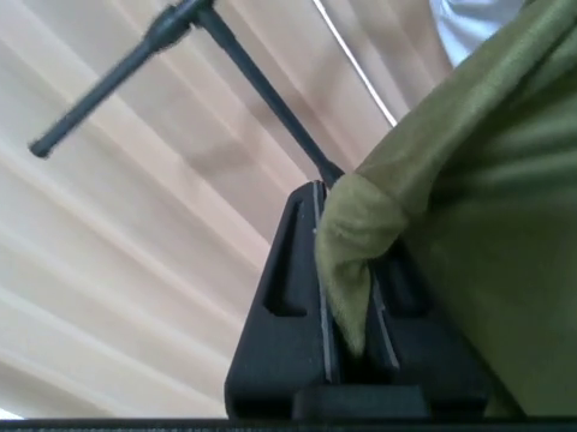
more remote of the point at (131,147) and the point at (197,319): the point at (197,319)
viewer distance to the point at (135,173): 73.3 cm
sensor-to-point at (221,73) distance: 64.4 cm
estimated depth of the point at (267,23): 60.6 cm
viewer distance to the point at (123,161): 71.9 cm
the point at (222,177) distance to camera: 75.2 cm
